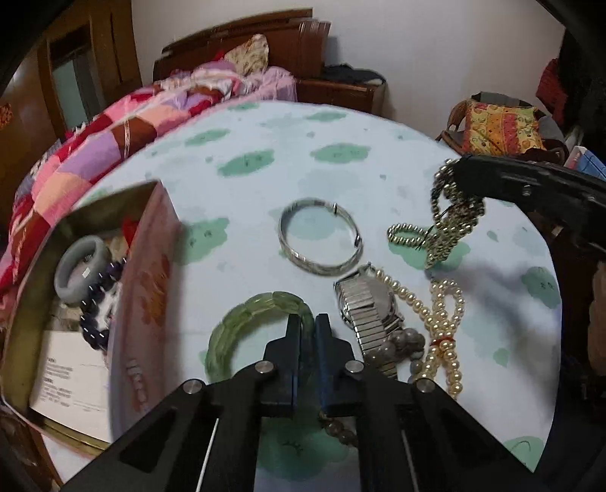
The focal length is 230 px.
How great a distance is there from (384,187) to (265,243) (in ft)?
0.412

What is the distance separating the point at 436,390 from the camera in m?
0.061

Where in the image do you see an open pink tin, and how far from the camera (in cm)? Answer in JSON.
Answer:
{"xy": [148, 273], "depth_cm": 12.0}

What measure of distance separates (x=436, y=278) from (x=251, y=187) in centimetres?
17.8

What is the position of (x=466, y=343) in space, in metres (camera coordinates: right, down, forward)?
(0.100, 0.051, 0.113)

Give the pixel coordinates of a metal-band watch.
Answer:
(367, 307)

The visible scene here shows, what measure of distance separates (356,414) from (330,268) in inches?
3.84

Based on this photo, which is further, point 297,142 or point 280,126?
point 280,126

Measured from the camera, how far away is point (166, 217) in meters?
0.158

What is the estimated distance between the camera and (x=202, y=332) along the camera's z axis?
12.6 cm

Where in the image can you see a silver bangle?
[320, 236]

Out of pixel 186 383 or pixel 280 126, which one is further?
pixel 280 126

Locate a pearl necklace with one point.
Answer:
[443, 322]

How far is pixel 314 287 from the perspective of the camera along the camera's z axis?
14.5 centimetres

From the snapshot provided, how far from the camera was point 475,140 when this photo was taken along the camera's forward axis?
0.704m

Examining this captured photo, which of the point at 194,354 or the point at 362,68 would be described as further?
the point at 362,68

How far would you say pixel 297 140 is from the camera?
26.5 centimetres

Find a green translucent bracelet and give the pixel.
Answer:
(242, 325)

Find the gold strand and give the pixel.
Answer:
[450,223]

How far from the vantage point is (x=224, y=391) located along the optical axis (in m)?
0.068

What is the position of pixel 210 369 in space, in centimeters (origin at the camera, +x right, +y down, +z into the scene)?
(-5.1, 5.9, 10.9)

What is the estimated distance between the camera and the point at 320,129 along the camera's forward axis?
28.4 cm
